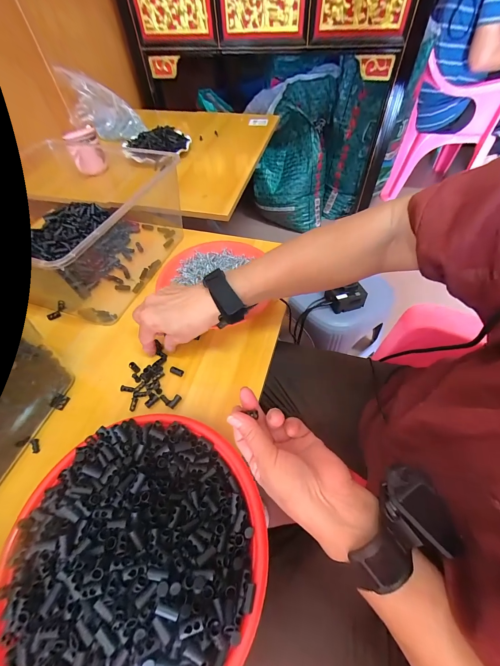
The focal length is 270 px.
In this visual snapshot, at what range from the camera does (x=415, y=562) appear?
201 mm

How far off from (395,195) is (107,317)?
1678mm

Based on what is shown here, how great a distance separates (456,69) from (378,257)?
142.8cm

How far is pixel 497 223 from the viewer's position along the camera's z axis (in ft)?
0.666

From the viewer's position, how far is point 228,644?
0.209 meters

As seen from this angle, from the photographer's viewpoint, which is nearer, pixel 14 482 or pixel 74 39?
pixel 14 482

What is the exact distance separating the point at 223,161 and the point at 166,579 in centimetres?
120.5

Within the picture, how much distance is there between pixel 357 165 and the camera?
3.990 ft

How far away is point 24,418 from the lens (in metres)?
0.335

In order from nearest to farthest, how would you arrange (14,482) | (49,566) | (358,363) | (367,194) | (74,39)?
(49,566), (14,482), (358,363), (74,39), (367,194)

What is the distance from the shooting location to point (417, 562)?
0.660 feet

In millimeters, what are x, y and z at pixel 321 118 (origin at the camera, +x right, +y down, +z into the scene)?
(305, -923, 1180)

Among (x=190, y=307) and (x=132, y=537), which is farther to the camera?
(x=190, y=307)

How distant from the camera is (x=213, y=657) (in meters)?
0.208

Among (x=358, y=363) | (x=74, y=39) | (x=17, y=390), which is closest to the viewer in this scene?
(x=17, y=390)

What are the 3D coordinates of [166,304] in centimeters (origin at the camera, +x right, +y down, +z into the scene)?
(-9.8, -3.3, 32.1)

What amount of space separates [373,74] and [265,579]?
1289 mm

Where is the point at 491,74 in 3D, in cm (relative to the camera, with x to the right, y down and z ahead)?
(93.2, -99.7, 105.9)

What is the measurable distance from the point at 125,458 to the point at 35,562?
98 mm

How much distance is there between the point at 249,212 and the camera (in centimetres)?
136.9

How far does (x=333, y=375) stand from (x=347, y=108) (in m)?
1.234

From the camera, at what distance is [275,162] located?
126.8cm
